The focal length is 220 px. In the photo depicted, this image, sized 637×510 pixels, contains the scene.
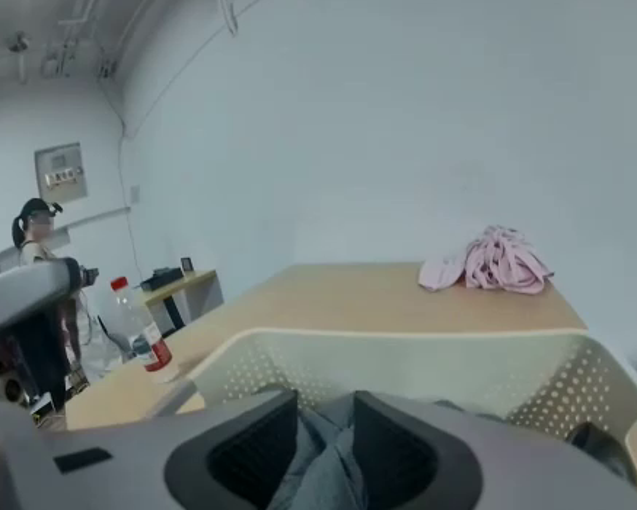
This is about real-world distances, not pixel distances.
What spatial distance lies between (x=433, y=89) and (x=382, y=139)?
256 mm

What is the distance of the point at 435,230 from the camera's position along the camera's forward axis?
2.558ft

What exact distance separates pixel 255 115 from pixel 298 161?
347 mm

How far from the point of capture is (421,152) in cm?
72.4

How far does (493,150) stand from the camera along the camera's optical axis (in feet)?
1.974

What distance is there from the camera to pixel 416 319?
45.6 centimetres

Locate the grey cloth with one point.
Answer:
(321, 501)

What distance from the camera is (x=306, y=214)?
1.035 meters

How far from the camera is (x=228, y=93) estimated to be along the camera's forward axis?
1037 mm

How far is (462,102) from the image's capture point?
602 millimetres

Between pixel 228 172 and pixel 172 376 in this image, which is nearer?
pixel 172 376

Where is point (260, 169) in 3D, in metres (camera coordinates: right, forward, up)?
(-0.295, 1.086, 0.437)

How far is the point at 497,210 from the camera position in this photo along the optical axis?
2.124 feet

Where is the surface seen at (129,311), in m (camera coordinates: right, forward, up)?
(-0.359, 0.334, -0.097)

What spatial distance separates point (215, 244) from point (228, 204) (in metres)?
0.336

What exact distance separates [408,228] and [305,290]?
46.5 centimetres

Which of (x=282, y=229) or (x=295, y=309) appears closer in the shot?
(x=295, y=309)

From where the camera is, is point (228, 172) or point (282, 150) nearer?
point (282, 150)
